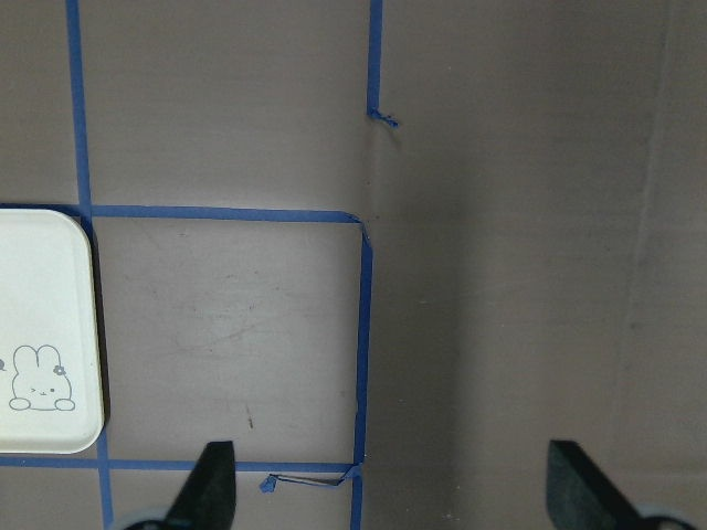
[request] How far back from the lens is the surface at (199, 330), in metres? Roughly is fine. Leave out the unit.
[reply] 0.46
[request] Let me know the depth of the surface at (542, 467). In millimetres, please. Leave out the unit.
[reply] 492
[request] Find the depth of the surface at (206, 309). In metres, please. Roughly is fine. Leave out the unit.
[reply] 0.45
